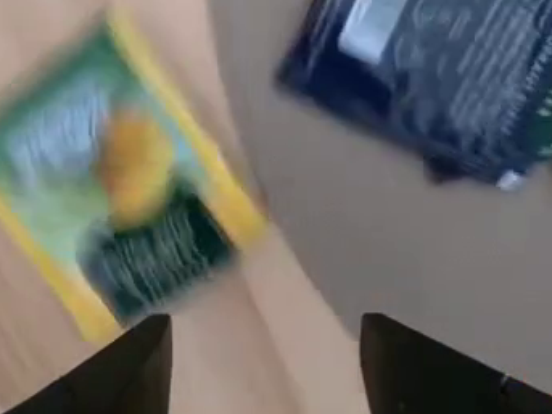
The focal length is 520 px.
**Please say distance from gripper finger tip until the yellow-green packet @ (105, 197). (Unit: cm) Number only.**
6.9

